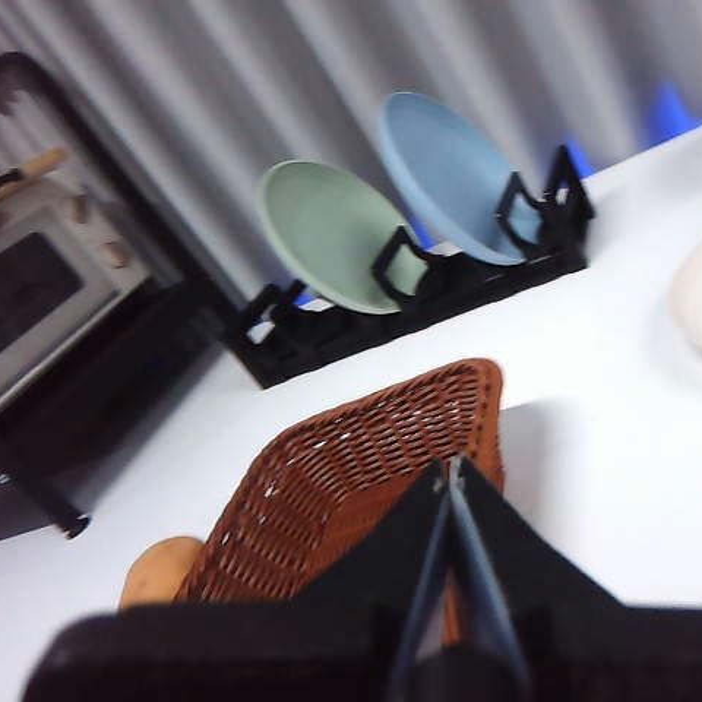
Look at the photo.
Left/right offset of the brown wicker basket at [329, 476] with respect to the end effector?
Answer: 84 millimeters to the left, roughly.
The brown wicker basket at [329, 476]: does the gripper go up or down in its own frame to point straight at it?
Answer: It's down.
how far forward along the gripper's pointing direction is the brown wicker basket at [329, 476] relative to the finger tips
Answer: Close to 286 millimeters.
